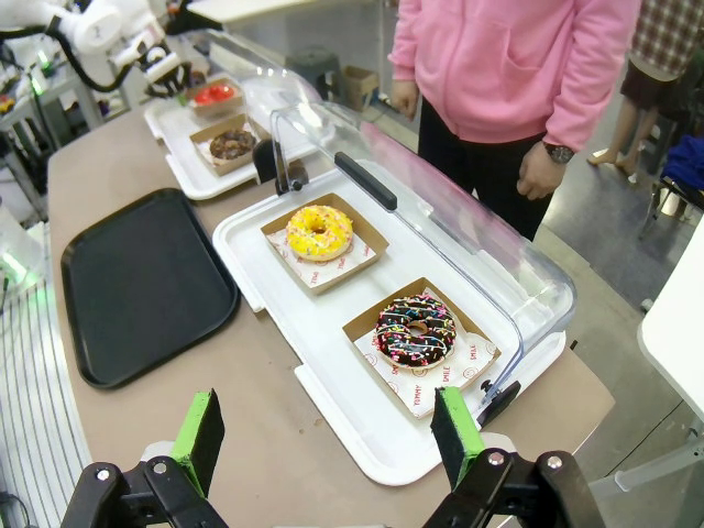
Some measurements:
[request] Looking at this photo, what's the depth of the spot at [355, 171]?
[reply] 0.369m
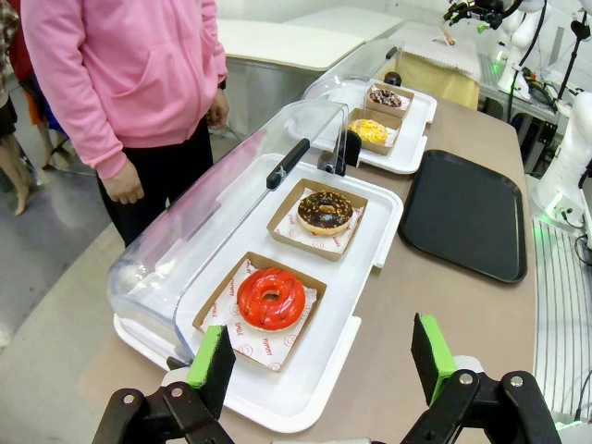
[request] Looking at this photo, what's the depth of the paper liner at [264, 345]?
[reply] 0.426m
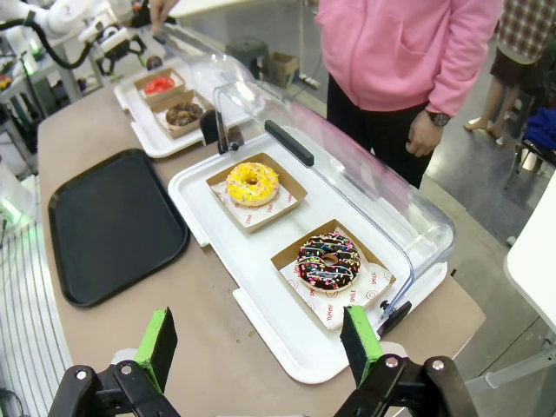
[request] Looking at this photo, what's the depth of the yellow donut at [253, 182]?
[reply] 0.554m
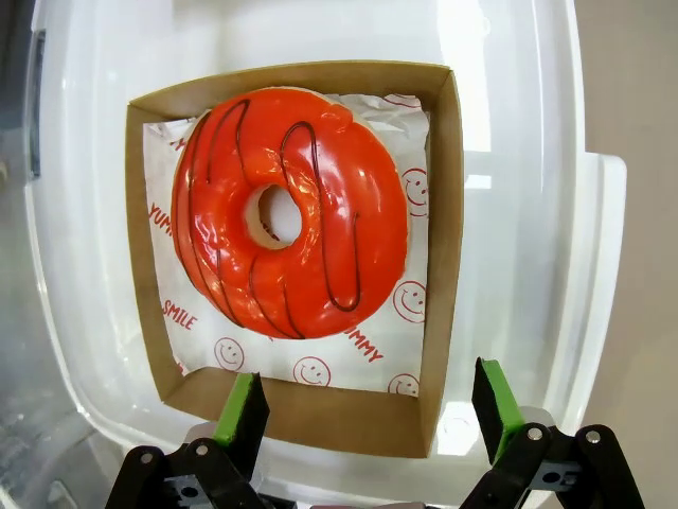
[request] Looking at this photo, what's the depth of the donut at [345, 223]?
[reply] 0.121m
